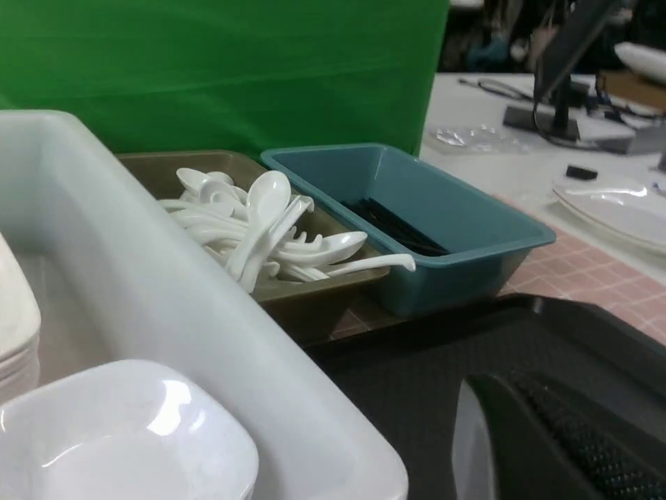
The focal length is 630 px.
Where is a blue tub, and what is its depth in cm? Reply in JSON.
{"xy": [488, 233], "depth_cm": 77.5}
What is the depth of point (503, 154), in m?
1.266
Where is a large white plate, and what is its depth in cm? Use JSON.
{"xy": [611, 200], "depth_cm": 106.4}
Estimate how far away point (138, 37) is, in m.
0.635
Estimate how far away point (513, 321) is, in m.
0.693
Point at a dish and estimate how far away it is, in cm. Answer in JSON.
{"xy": [118, 429], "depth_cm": 34.5}
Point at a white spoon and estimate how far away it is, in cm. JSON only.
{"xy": [402, 259], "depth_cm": 54.3}
